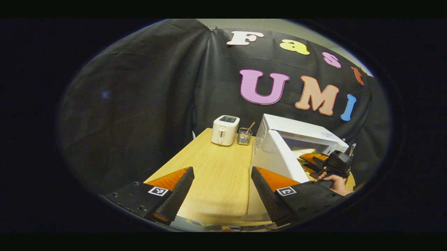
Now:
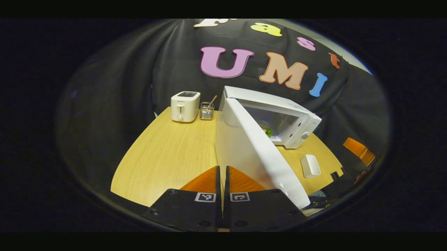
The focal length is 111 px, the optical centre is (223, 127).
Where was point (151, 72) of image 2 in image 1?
[193, 93]
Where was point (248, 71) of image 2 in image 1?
[285, 97]
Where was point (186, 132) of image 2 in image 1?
[224, 155]
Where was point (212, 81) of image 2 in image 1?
[251, 107]
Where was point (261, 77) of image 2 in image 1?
[297, 104]
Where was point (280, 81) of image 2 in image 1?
[314, 108]
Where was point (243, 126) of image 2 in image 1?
[280, 157]
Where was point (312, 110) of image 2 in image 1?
[342, 136]
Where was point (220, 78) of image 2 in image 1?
[258, 105]
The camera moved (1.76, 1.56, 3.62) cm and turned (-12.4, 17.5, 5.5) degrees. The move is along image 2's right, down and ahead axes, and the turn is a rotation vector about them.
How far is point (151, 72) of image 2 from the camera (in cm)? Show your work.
Same point in image 1: (193, 93)
Lens distortion: too large to triangulate
Depth by eye ≈ 52.5 cm
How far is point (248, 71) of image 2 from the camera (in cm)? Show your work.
Same point in image 1: (285, 97)
Lens distortion: too large to triangulate
Depth by eye ≈ 58.6 cm
